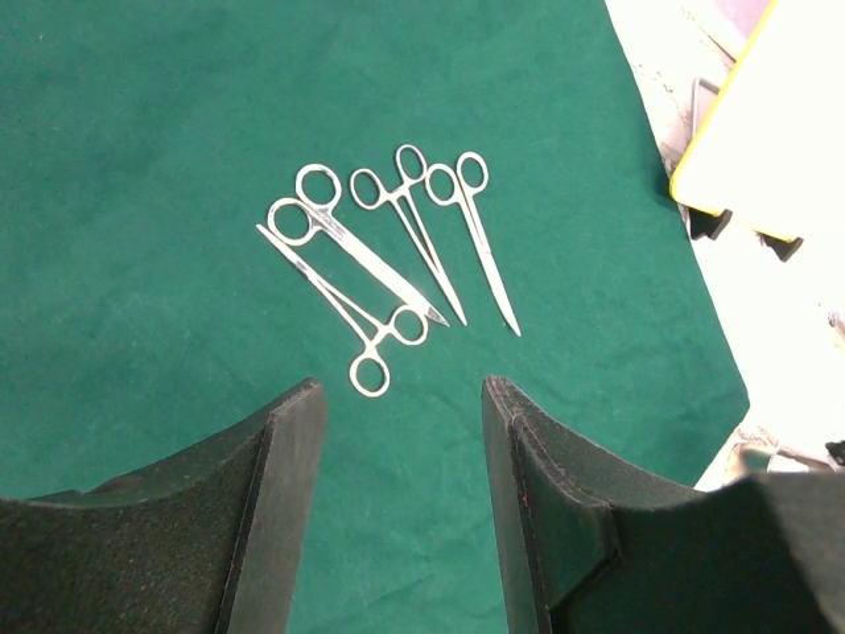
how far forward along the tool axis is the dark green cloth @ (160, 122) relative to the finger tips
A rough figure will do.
The dark green cloth: 170 millimetres.
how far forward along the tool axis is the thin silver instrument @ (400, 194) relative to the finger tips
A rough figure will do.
The thin silver instrument @ (400, 194): 199 millimetres.
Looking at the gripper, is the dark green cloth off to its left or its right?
That's left.
